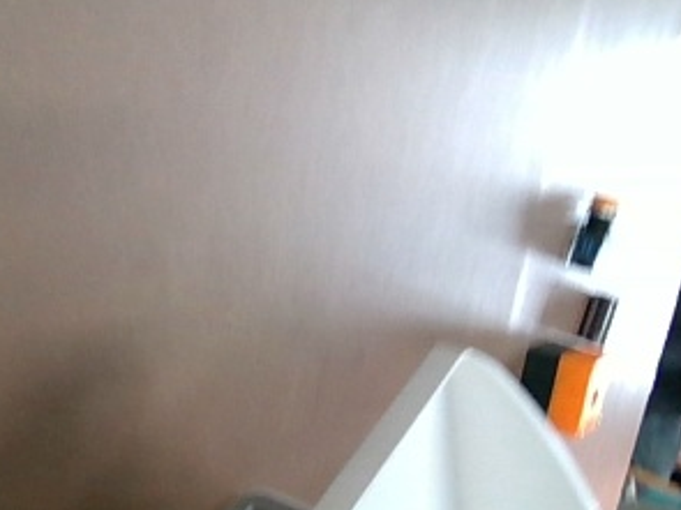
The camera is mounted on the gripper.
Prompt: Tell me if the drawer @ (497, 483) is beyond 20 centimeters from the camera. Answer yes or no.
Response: yes

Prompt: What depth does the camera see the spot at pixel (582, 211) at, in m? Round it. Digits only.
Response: 0.94

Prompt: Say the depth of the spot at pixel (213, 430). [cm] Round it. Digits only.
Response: 47

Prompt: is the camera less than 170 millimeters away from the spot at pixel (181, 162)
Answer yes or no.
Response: no

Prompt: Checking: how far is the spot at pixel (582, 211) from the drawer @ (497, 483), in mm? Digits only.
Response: 620

